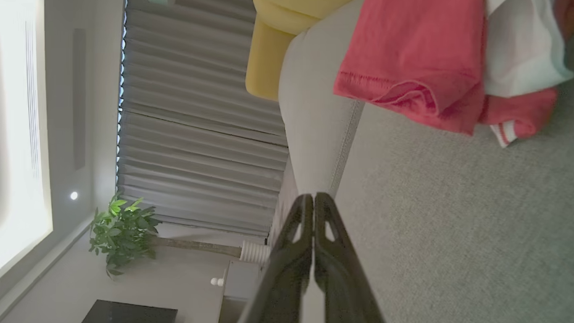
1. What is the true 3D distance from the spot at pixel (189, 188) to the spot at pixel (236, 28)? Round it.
around 2.0 m
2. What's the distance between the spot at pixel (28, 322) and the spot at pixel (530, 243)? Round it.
around 3.4 m
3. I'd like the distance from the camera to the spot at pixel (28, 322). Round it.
around 2.5 m
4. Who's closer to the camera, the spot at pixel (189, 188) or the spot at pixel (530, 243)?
the spot at pixel (530, 243)
